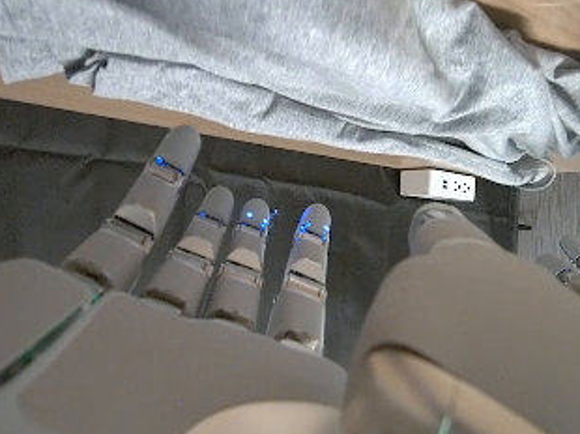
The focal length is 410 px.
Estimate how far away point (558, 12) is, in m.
0.198
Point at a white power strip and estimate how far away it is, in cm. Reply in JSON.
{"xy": [429, 182], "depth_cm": 76.9}
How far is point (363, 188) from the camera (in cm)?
75.7
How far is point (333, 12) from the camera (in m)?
0.153
